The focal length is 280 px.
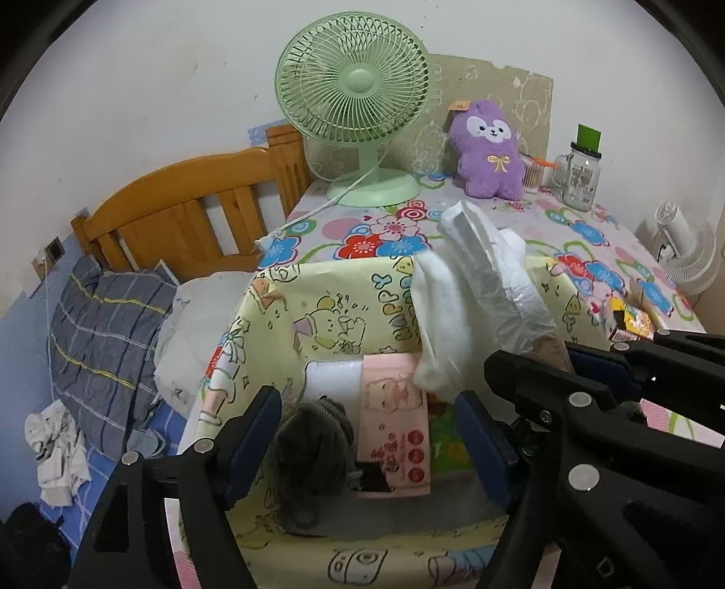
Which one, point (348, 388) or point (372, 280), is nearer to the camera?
point (372, 280)

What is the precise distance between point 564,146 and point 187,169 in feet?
2.99

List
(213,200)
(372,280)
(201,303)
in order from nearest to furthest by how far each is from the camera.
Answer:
(372,280)
(201,303)
(213,200)

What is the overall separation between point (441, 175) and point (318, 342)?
1.680ft

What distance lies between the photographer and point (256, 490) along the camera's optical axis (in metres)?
0.11

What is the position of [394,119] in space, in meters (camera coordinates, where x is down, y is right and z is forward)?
(-0.280, 0.042, 0.323)

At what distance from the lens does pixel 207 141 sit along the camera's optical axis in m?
0.48

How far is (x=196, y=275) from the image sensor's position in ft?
2.43

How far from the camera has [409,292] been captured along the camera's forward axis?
16.8cm

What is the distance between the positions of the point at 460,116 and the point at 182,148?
64.0 cm

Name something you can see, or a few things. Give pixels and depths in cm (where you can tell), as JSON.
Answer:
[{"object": "wooden headboard", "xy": [190, 213], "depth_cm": 59.8}, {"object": "yellow cartoon-print fabric bin", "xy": [317, 317], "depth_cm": 18.2}, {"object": "pink tissue pack", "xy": [394, 431], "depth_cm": 14.7}, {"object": "checked pillow", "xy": [104, 335]}, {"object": "glass jar", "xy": [580, 177]}, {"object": "green desk fan", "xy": [358, 91], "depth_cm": 26.7}]

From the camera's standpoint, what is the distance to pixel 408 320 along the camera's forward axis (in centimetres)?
18.2

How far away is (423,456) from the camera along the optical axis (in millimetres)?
136

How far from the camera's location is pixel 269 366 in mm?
153

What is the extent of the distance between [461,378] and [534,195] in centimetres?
53.4

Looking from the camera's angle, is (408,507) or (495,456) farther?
(408,507)

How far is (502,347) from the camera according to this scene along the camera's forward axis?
105 millimetres

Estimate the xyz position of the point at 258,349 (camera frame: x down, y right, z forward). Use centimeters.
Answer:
(1.8, -5.8, 14.3)
